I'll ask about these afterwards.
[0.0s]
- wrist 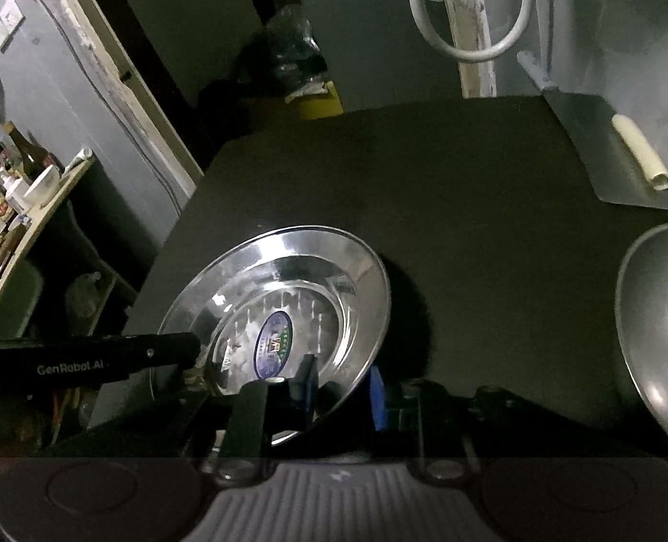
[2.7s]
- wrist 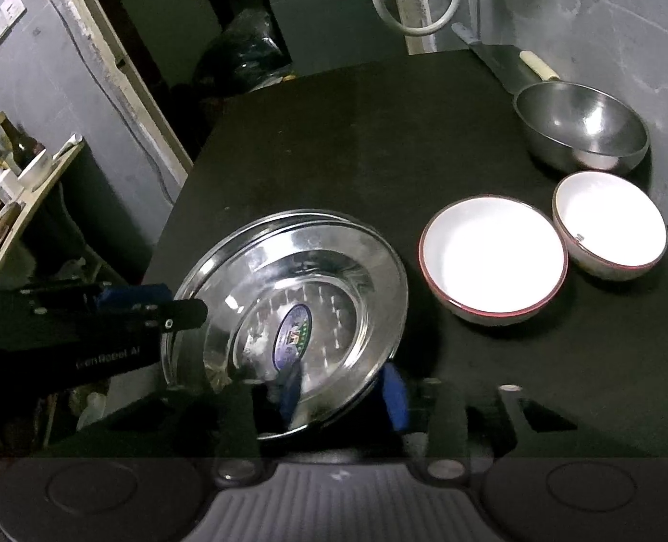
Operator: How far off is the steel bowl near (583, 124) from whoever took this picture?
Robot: Approx. 24.2 cm
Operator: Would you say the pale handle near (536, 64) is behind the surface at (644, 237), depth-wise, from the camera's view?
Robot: Yes
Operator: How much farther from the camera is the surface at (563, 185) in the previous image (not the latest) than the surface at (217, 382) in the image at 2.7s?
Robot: 3.7 cm
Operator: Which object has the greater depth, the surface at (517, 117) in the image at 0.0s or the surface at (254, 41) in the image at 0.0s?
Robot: The surface at (254, 41) in the image at 0.0s
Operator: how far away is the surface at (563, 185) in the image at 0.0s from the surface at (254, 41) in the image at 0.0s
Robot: Approx. 165.7 cm
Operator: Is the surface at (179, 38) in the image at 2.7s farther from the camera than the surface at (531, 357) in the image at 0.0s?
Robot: Yes
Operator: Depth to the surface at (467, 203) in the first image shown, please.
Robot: Approx. 24.9 cm
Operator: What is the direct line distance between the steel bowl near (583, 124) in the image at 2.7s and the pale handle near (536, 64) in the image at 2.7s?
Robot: Approx. 18.0 cm
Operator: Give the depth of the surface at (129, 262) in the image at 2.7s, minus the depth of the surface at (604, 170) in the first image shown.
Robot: 102.3 cm
